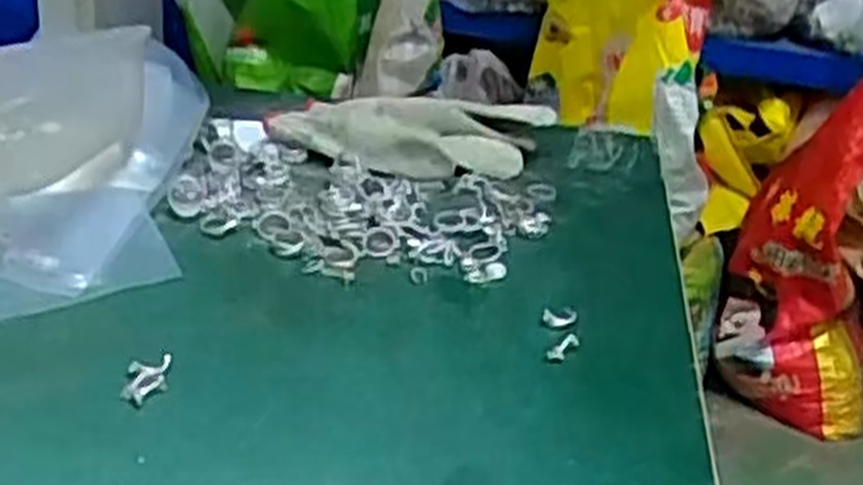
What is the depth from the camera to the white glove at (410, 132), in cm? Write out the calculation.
Edge pixels: (264, 121), (557, 121)
Physical size across the line of sight ≈ 21.1 cm
Apparent size = 557 - 264 = 293 px
Focal length ≈ 1050 px
Distance from the camera = focal length × physical size / apparent size = 1050 × 21.1 / 293 = 75.6 cm
